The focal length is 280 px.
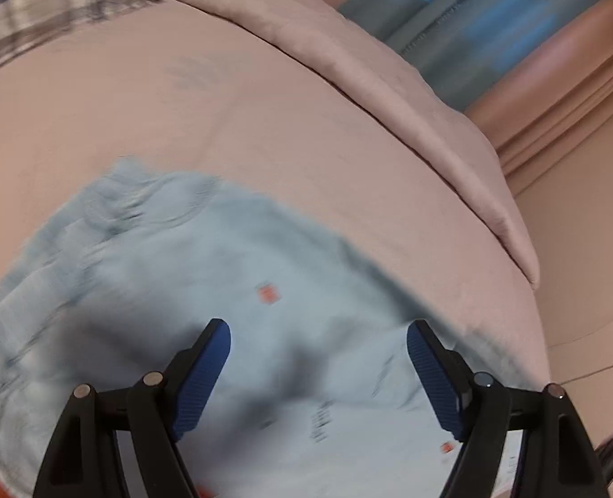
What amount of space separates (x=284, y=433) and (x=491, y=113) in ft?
4.95

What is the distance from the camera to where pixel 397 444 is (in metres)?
0.19

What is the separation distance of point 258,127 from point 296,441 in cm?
31.5

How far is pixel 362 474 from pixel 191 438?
0.13 m

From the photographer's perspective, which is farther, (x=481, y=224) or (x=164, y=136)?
(x=481, y=224)

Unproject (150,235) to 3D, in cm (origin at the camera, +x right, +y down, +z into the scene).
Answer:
(-10.5, -0.9, 16.6)

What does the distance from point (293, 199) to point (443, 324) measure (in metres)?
0.24

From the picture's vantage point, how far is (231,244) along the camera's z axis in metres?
0.20

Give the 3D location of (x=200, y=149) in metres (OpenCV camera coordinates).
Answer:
(-0.101, -0.094, 0.239)

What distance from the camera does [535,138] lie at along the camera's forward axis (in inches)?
40.61

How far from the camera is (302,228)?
23.8cm

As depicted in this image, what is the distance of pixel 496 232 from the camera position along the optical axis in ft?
2.14

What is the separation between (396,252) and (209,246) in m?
0.23

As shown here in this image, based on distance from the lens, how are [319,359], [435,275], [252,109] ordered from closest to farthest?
[319,359]
[252,109]
[435,275]

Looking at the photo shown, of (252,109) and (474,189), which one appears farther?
(474,189)

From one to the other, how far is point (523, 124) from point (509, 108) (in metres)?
0.13

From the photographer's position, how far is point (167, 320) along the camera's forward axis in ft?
0.49

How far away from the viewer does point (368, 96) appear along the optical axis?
1.650ft

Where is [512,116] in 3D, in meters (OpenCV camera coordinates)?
(1.025, -0.687, 0.999)

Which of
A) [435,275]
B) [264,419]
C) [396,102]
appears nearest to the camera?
[264,419]

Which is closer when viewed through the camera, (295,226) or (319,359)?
(319,359)

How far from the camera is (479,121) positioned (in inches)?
42.86

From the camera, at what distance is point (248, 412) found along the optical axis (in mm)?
151
